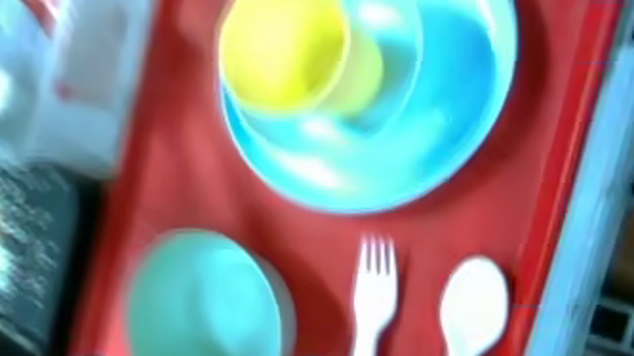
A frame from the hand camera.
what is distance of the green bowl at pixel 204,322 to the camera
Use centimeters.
approximately 43.9 cm
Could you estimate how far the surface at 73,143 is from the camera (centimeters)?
approximately 43.2 cm
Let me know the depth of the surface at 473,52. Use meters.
approximately 0.368 m
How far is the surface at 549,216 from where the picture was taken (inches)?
approximately 13.8 in
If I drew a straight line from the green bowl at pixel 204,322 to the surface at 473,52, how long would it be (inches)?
approximately 9.9 in
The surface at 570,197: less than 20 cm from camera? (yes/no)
no
